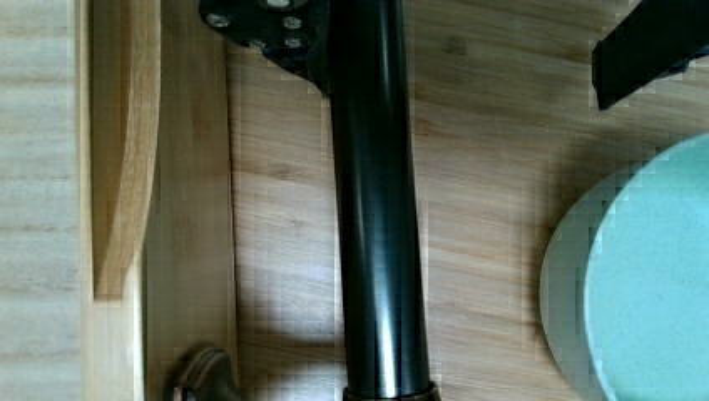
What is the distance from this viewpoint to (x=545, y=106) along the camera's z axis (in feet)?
0.720

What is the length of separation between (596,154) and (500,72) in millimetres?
53

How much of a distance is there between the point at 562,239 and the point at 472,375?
65 millimetres

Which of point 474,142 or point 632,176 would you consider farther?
point 474,142

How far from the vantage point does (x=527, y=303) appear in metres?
0.211

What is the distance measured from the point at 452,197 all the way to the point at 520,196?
29mm

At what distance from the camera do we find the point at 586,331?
0.528ft

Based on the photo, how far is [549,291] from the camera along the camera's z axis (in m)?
0.192

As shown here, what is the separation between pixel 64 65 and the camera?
20.8 cm

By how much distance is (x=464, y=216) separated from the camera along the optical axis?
0.213 metres

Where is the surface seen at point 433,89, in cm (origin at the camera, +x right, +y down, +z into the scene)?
(3.0, -4.5, 21.8)

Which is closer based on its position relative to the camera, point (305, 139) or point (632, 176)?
point (632, 176)

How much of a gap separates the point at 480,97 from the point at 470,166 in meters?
0.030

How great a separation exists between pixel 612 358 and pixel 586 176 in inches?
2.92

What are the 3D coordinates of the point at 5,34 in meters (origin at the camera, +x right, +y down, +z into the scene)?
(-0.144, -0.065, 0.207)

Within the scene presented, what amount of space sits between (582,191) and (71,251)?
20.8 cm

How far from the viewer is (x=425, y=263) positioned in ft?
0.690

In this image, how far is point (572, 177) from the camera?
21.7 cm

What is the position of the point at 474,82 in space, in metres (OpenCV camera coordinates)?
(0.047, -0.048, 0.219)

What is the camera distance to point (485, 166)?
0.707ft
